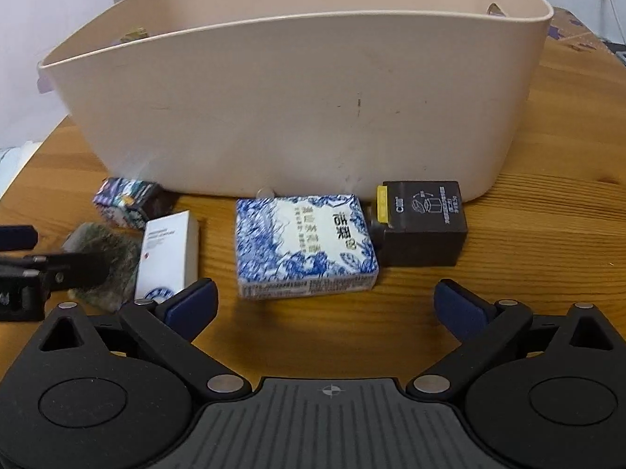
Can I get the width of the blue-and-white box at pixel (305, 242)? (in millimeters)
My estimate is 64 mm.

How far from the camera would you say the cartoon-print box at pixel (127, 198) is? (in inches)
7.7 in from the camera.

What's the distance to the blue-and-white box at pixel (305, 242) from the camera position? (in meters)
The camera is 0.159 m from the blue-and-white box at pixel (305, 242).

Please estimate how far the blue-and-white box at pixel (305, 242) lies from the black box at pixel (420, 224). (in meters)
That's roughly 0.053 m.

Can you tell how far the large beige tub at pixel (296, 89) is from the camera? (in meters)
Approximately 0.137 m.

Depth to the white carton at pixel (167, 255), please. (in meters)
About 0.175 m.

